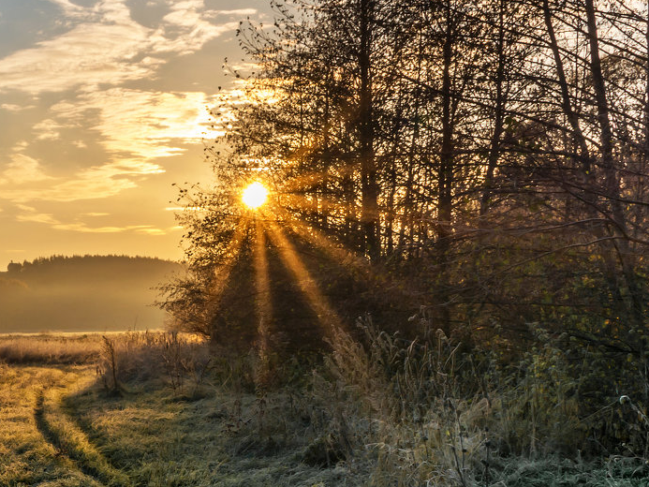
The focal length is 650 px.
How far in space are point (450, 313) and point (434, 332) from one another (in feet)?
3.64

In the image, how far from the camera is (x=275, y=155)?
15.8m

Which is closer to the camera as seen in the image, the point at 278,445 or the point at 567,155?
the point at 567,155

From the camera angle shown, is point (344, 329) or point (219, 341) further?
point (219, 341)

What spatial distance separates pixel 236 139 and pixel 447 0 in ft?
34.9

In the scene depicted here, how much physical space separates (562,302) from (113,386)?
11.4 meters

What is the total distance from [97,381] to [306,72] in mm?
9588

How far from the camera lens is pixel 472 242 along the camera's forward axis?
21.5 ft

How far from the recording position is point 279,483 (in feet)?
22.8

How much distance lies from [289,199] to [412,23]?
8349 millimetres

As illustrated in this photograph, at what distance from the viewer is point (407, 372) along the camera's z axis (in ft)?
21.6

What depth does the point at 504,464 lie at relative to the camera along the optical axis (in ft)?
19.2

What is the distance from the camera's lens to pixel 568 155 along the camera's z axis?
15.5 feet

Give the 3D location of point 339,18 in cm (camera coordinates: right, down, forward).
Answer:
(33, -517, 1477)

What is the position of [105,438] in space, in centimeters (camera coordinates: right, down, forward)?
(-340, 302, 990)

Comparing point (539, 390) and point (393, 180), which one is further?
point (393, 180)

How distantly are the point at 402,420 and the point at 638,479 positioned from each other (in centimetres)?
194

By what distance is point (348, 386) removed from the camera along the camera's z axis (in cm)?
835

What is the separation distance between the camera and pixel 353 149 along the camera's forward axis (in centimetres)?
1424

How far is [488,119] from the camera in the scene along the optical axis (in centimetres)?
647

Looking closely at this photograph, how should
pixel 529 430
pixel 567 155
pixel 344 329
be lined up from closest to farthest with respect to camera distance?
1. pixel 567 155
2. pixel 529 430
3. pixel 344 329

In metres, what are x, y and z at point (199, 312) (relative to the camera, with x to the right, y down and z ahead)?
(-3.50, 1.92, 17.98)

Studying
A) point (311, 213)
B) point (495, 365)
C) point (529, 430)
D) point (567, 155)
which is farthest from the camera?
point (311, 213)
